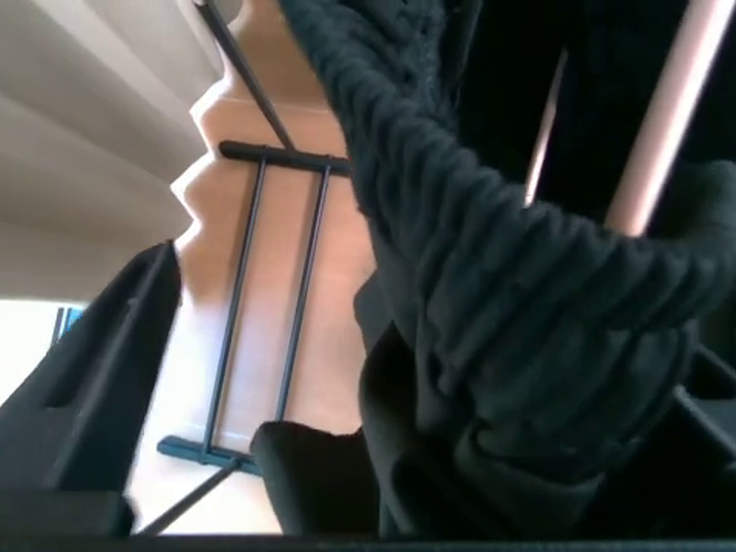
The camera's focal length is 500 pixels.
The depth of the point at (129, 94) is 861 mm.
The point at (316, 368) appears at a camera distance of 1181 mm.
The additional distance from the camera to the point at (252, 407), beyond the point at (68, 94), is 422 mm.
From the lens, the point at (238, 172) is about 1232 mm away.
